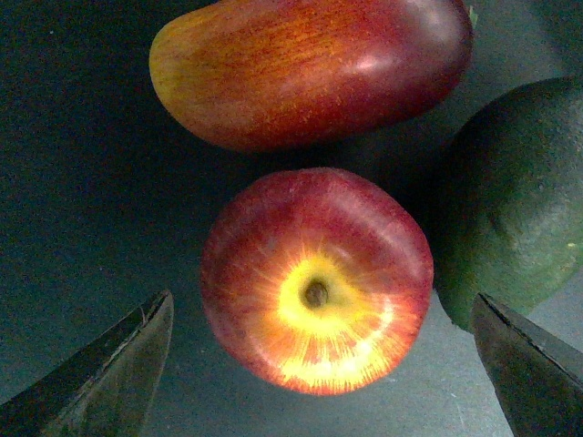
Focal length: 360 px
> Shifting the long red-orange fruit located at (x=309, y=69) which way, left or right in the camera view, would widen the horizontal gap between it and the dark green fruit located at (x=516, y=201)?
Left
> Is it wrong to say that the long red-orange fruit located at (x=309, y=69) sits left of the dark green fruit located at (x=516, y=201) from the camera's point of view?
No
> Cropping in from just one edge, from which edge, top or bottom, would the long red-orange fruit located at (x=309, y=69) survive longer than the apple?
Bottom
